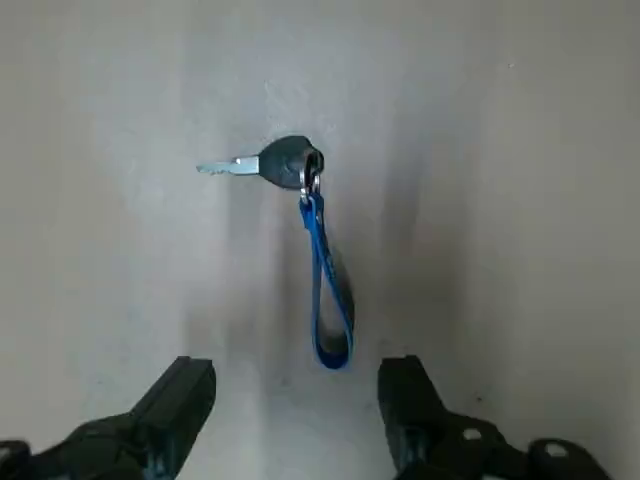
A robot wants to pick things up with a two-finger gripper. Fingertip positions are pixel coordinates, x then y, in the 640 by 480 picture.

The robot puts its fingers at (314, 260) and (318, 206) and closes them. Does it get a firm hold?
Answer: No

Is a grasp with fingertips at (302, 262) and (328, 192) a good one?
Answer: No

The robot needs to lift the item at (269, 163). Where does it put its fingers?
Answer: [[290, 238], [343, 228]]

